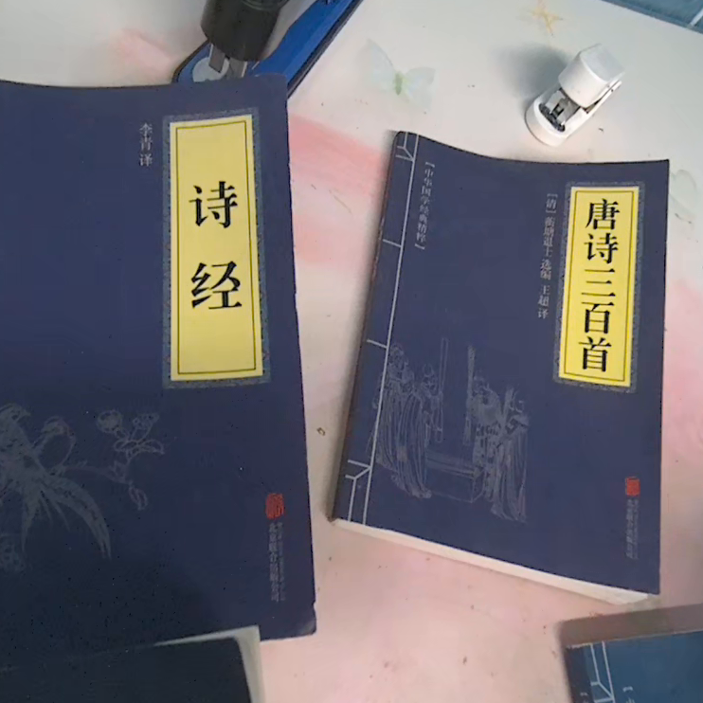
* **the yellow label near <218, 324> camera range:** 210mm.
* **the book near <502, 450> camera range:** 254mm.
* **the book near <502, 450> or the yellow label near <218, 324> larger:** The book.
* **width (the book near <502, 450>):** 128mm.
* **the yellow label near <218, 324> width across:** 30mm.
